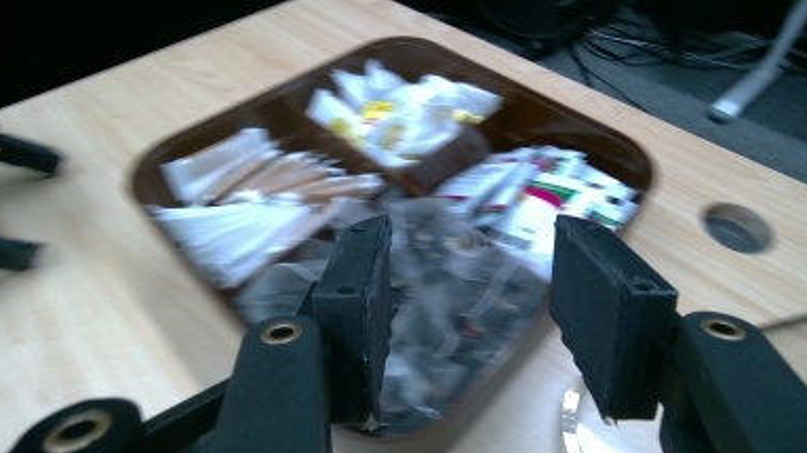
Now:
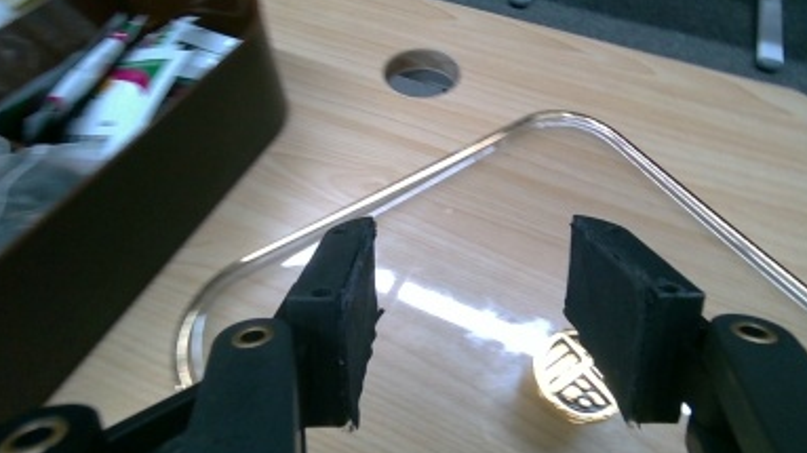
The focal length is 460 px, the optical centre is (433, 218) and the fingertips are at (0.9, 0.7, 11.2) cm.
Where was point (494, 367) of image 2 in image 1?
out of view
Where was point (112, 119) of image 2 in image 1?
[532, 227]
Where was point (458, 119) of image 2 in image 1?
[781, 284]
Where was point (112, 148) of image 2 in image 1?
[536, 252]
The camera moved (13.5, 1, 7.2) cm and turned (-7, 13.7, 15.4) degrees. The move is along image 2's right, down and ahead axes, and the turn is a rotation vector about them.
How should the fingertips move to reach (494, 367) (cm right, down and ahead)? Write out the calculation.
Match in image 1: out of view, so can't triangulate
Depth by eye ≈ 19.3 cm
Right of the camera = (x − centre x) × depth ÷ focal length = (494 − 433) × 19.3 ÷ 460 = 2.6 cm
Down from the camera = (y − centre y) × depth ÷ focal length = (367 − 218) × 19.3 ÷ 460 = 6.3 cm
From the fingertips = (right, down, depth) − fingertips = (2.6, 6.3, 19.3) − (0.9, 0.7, 11.2) = (1.7, 5.6, 8.1) cm
Would the fingertips close on that exact spot? no
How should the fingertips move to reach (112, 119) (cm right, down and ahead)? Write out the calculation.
Match in image 1: (532, 227)
Lens distortion: small
With the camera's turn undone = (532, 227) rotated by (7, -13.7, -15.4) degrees = (413, 160)
Parallax in x = 413 − 112 = 301 px
Pixels from centre = 413 − 433 = -20 px
Depth = (focal length × move right − pixels from centre × move ahead) ÷ parallax = (460 × 13.5 − (-20) × 7.2) ÷ 301 = (6210 − (-144)) ÷ 301 = 6354 ÷ 301 = 21.1 cm
Right of the camera ≈ -14.9 cm
Down from the camera ≈ -4.6 cm
From the fingertips = (right, down, depth) − fingertips = (-14.9, -4.6, 21.1) − (0.9, 0.7, 11.2) = (-15.8, -5.3, 9.9) cm
Would the fingertips close on that exact spot? no
